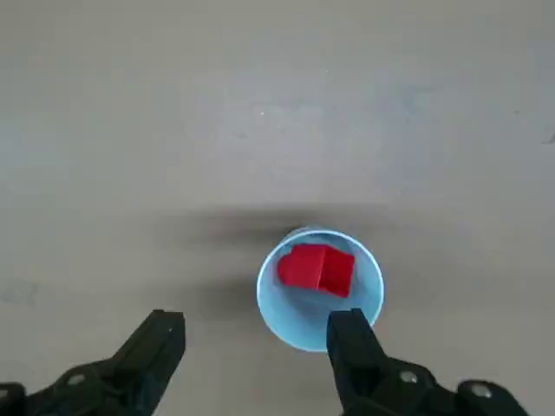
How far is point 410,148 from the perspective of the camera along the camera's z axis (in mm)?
272

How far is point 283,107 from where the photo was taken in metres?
0.27

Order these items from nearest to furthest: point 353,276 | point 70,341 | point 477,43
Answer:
point 353,276
point 477,43
point 70,341

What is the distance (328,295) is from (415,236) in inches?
3.56

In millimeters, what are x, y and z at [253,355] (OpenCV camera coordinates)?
(-23, 126, 293)

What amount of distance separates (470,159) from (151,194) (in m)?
0.26

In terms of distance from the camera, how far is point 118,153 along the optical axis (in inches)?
10.81

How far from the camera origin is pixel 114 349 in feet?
0.97

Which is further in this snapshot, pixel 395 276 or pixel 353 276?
pixel 395 276

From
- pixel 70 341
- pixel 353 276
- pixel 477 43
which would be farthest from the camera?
pixel 70 341

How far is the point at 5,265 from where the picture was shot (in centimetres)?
28.6

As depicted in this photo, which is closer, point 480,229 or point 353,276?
point 353,276

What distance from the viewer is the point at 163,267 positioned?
0.28 metres

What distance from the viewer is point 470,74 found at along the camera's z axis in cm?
26.5

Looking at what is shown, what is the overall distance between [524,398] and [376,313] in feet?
0.69

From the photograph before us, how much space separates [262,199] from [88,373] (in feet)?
0.65

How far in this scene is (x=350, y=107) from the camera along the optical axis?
268 millimetres

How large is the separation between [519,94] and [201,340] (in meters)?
0.33

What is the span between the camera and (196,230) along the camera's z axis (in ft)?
0.92

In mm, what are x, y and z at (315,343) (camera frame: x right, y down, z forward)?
(22, 83, 210)

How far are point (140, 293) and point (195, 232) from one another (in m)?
0.07

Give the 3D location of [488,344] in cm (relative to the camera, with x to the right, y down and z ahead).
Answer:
(18.2, 11.6, 28.9)
